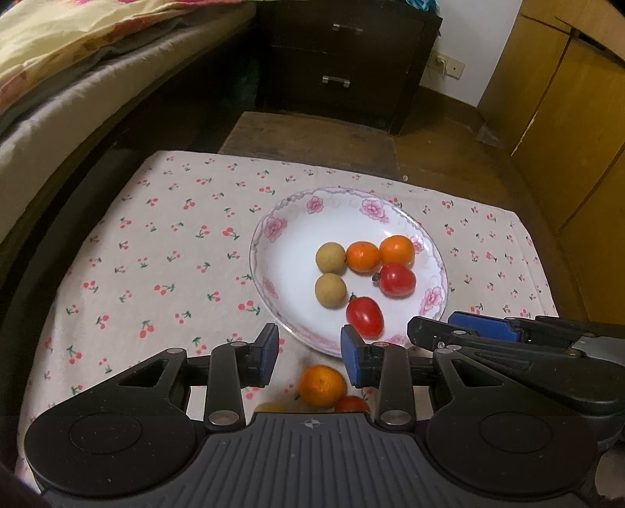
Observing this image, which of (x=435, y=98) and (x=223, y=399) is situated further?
(x=435, y=98)

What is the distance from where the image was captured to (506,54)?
2.654 ft

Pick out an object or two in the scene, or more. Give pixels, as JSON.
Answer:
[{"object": "yellowish fruit", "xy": [270, 406]}]

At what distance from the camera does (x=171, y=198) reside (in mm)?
306

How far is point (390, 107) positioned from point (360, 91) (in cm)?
12.4

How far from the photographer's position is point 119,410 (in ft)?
0.18

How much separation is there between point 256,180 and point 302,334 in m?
0.21

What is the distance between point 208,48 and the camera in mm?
461

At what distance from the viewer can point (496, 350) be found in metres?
0.10

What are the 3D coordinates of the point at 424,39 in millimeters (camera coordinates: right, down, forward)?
(356, -704, 664)

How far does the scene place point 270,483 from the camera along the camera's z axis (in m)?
0.04

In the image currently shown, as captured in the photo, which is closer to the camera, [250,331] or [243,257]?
[250,331]

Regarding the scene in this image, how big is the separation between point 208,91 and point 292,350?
0.58 m

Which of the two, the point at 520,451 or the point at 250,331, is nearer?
the point at 520,451

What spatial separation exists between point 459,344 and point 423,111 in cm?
136.9

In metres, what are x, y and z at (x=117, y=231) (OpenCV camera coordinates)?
(-0.207, -0.034, 0.262)

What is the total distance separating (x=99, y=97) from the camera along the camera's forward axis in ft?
0.71

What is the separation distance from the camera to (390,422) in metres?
0.06
